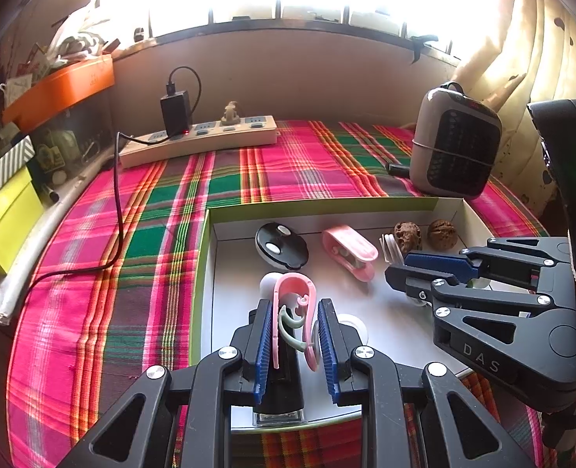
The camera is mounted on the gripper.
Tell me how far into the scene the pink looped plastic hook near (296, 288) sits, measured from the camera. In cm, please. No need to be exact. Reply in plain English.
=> From where the picture was taken, the pink looped plastic hook near (296, 288) is about 12 centimetres away.
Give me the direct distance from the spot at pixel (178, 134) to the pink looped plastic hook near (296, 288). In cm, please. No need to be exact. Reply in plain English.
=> As the crow flies, the spot at pixel (178, 134) to the pink looped plastic hook near (296, 288) is 32 centimetres.
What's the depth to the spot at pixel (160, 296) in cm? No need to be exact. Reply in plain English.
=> The z-distance from the camera to the spot at pixel (160, 296) is 15 centimetres.
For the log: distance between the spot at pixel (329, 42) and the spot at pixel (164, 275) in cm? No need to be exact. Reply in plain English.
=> From the spot at pixel (329, 42) to the spot at pixel (164, 275) it is 50 centimetres.
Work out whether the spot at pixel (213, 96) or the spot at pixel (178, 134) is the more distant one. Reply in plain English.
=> Comparing the spot at pixel (178, 134) and the spot at pixel (213, 96), the more distant object is the spot at pixel (213, 96).
